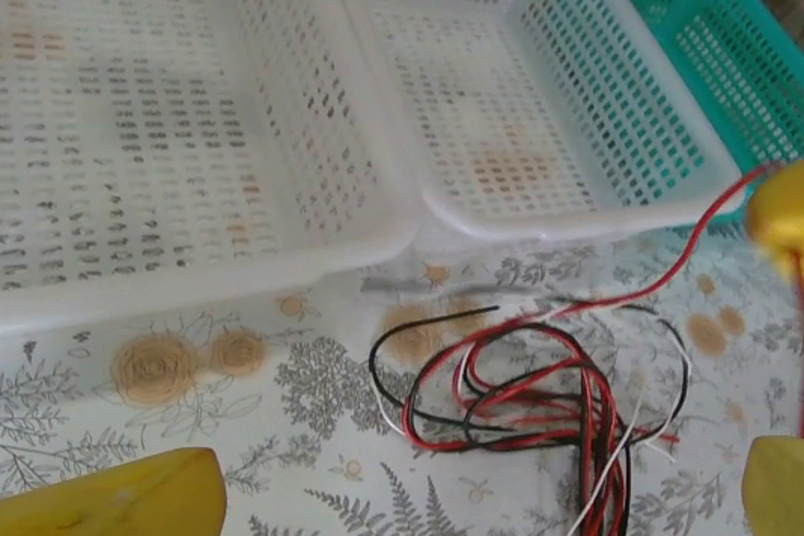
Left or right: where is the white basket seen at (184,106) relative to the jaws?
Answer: left
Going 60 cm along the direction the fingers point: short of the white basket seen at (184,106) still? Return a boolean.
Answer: False
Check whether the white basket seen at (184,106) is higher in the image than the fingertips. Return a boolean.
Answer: True
